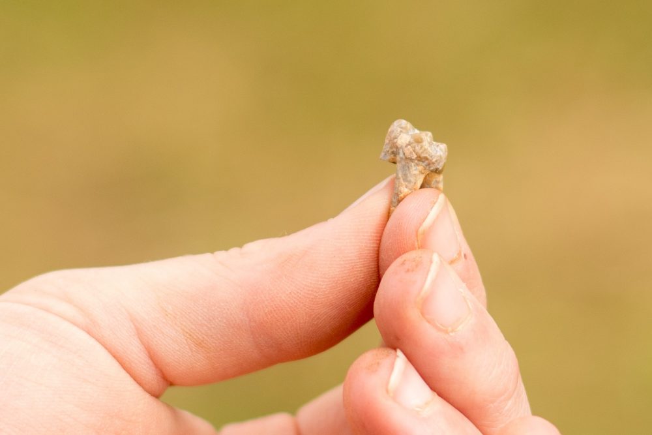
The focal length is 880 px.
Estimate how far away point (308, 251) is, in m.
0.130
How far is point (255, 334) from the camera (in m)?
0.130
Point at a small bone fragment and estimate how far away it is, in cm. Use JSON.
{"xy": [413, 160], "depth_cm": 12.8}
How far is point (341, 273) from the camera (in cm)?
12.9
